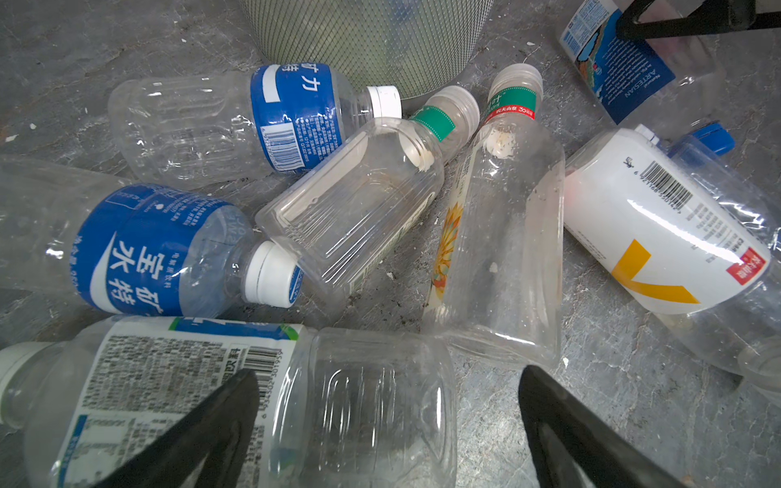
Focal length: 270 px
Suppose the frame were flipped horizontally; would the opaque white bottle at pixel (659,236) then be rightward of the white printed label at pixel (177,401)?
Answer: no
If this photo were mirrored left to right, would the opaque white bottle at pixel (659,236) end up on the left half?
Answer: yes
